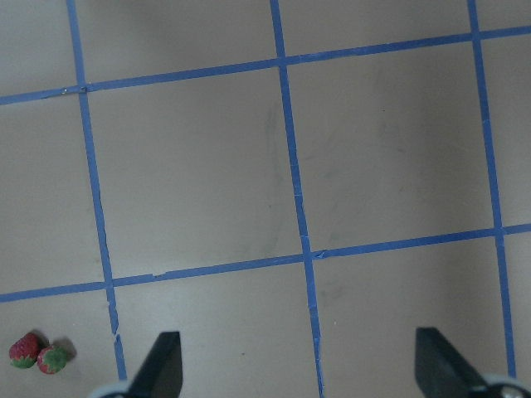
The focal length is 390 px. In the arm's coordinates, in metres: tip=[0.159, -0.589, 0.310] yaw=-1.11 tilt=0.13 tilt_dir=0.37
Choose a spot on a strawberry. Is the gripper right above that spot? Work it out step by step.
Strawberry: at (25, 350)
Spot straight below the gripper: (277, 254)
Error right in the image ≈ -0.298 m
Error up in the image ≈ -0.102 m
Image right, in the arm's axes = (cos(yaw), sin(yaw)) = (cos(-1.11), sin(-1.11)) = (0.445, -0.896)
Image up, in the arm's axes = (-sin(yaw), cos(yaw)) = (0.896, 0.445)
Move = error right * image right + error up * image up = -0.298 * (0.445, -0.896) + (-0.102) * (0.896, 0.445) = (-0.224, 0.222) m
Goal = tip + move = (0.159, -0.589) + (-0.224, 0.222) = (-0.065, -0.367) m
Distance to move = sqrt((-0.224)^2 + 0.222^2) = 0.315 m
Lined up (within 0.02 m)? 0.315 >= 0.02, so no
